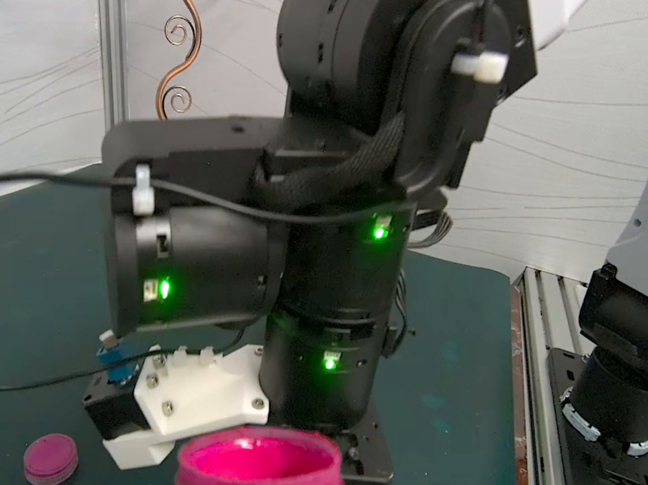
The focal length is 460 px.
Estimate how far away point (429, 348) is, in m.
0.48
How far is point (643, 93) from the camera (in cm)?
55.1
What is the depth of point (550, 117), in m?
0.59
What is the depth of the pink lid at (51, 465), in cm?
30.4
